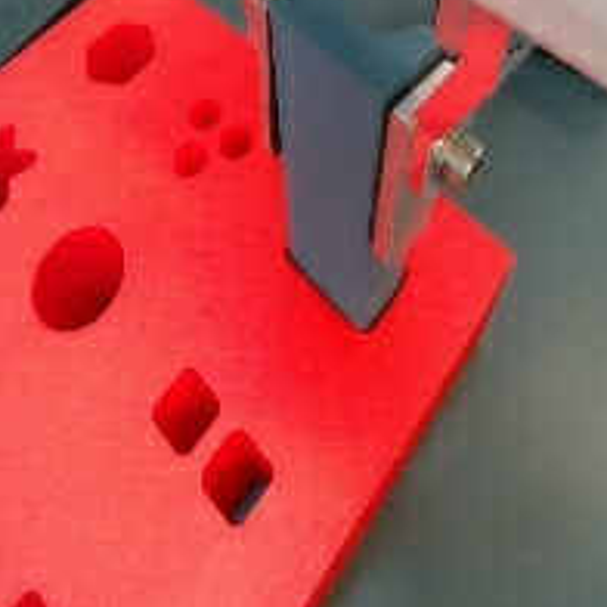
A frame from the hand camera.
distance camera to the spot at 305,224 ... 6.1 inches
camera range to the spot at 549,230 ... 9.4 inches
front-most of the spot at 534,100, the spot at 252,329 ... the spot at 252,329
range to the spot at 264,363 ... 6.4 inches
